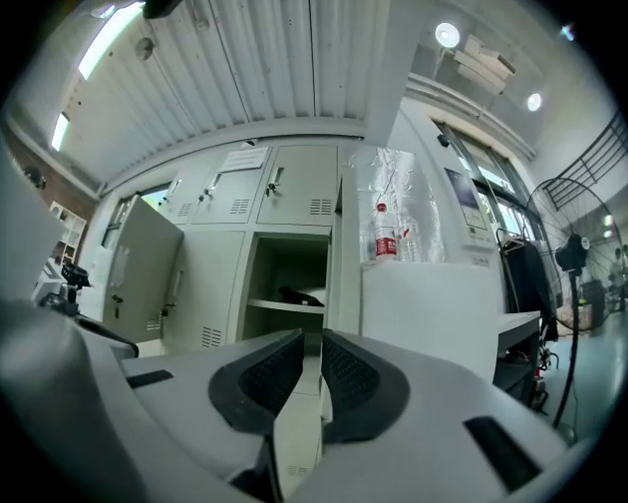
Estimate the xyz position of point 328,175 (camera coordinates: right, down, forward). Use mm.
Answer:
(55, -290, 534)

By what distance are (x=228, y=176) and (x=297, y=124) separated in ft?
3.920

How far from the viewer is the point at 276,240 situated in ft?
1.618

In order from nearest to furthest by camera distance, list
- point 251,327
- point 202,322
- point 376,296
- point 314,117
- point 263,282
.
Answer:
point 376,296, point 202,322, point 251,327, point 263,282, point 314,117

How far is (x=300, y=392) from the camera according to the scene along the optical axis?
30.8 centimetres

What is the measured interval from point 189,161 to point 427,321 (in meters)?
1.275

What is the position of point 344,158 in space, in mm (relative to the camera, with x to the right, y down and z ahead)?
(128, -390, 566)

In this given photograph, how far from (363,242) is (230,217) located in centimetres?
47.1

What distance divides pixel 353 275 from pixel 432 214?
64.0 centimetres

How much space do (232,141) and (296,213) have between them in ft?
5.244

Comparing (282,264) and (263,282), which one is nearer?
(263,282)

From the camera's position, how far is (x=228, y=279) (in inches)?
16.34

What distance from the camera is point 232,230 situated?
472 mm

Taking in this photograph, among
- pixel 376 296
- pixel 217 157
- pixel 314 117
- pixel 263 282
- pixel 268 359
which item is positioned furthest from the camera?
pixel 314 117

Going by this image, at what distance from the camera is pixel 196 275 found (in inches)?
16.57

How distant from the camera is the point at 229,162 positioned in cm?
59.6

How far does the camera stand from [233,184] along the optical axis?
21.51 inches

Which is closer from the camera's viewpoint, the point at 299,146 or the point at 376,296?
the point at 376,296

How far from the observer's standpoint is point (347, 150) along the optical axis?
2.028 ft

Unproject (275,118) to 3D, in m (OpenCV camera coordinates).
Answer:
(-0.408, -1.436, 1.284)

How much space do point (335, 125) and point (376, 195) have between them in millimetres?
1236

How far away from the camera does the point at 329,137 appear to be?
1.301m

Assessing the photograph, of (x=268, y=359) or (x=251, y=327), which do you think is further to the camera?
(x=251, y=327)
